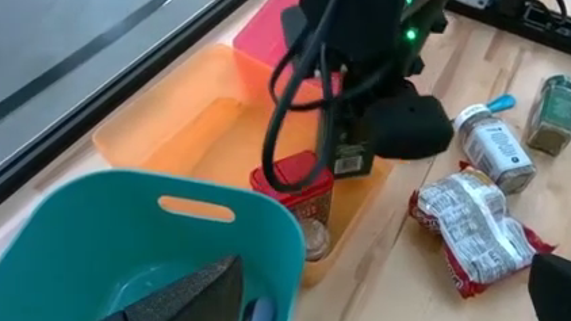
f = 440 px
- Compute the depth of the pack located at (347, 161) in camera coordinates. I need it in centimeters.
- Approximately 42.5 cm.
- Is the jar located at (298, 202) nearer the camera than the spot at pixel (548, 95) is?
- Yes.
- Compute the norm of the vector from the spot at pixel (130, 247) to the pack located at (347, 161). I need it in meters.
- 0.207 m or so.
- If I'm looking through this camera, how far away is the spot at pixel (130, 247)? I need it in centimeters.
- That's 38.8 cm.
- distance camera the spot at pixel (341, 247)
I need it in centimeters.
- I'd estimate 41.1 cm.
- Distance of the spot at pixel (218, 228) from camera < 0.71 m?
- Yes.
